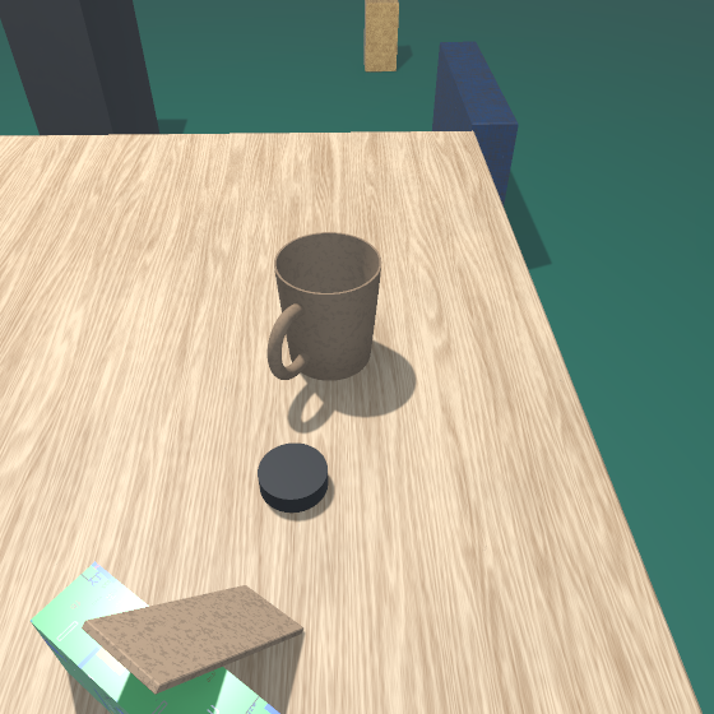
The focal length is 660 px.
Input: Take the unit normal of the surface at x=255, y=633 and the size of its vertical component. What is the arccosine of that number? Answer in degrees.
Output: 50°.
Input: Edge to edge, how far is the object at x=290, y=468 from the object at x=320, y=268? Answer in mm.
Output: 50 mm.
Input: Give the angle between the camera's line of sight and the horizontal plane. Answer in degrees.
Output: 43°.
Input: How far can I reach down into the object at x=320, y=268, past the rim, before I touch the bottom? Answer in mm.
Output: 85 mm.
